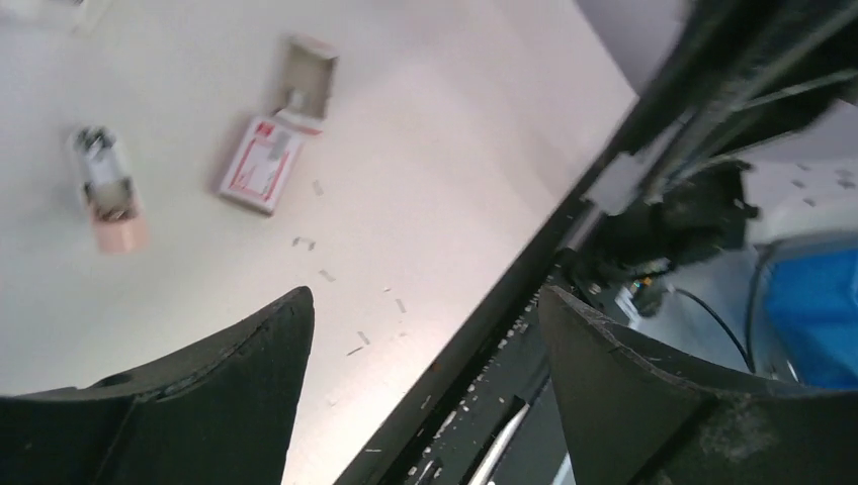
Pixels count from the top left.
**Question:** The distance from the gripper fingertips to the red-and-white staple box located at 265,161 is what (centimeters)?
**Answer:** approx. 21.2 cm

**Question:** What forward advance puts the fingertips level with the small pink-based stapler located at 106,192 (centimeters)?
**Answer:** approx. 10.4 cm

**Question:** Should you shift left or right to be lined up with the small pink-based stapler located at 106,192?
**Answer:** left

